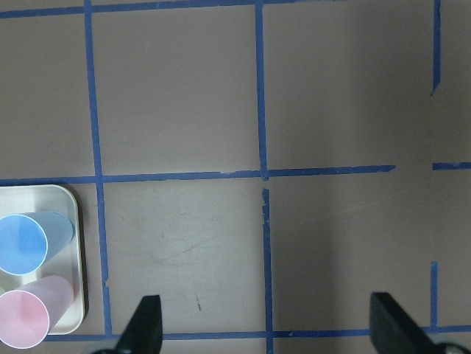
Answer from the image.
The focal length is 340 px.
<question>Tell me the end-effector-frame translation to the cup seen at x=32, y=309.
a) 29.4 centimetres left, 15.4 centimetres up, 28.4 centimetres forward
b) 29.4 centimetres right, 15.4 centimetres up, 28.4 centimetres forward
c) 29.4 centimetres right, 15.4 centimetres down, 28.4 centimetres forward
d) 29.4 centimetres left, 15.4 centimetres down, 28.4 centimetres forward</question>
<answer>d) 29.4 centimetres left, 15.4 centimetres down, 28.4 centimetres forward</answer>
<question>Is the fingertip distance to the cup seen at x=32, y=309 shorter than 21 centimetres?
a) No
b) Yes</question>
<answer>a) No</answer>
